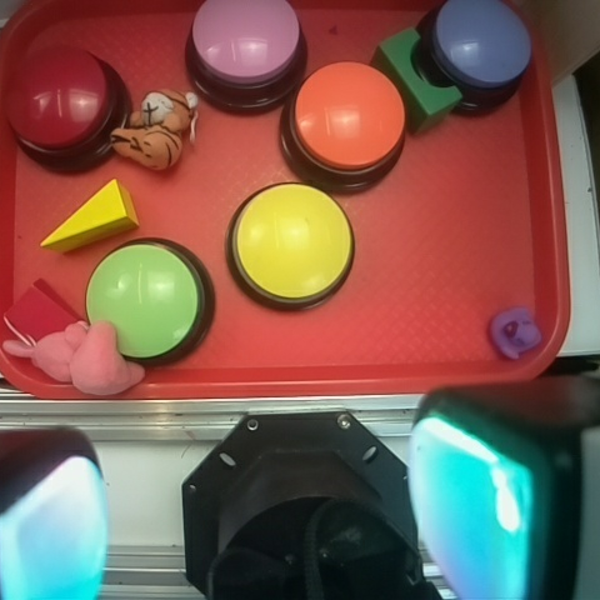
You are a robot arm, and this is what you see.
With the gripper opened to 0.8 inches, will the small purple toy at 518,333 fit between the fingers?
no
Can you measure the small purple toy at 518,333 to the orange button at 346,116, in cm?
approximately 18.1 centimetres
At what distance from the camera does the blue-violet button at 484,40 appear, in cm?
approximately 25.8 centimetres
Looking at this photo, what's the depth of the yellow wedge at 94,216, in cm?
approximately 25.7 centimetres
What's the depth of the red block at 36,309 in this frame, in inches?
approximately 10.5 inches
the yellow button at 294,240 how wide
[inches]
approximately 3.1 inches
